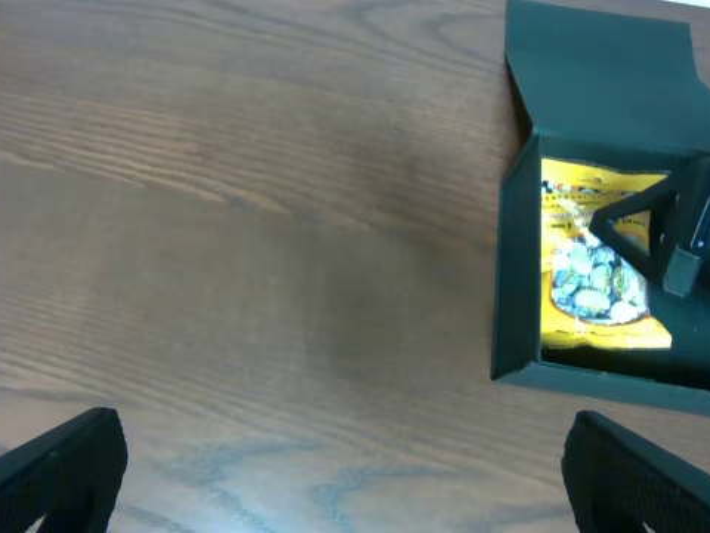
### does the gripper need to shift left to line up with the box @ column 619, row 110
No

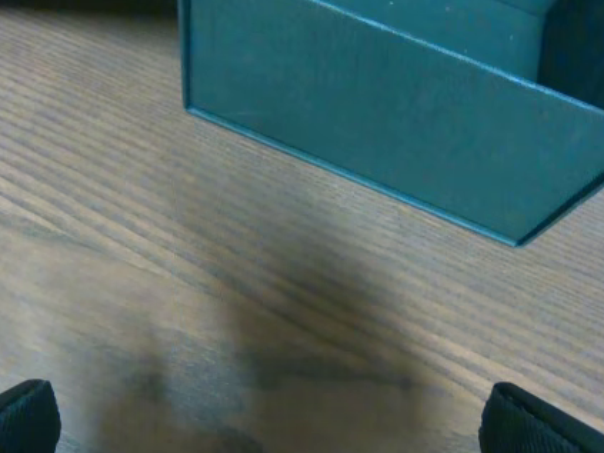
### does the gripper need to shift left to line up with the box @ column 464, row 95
No

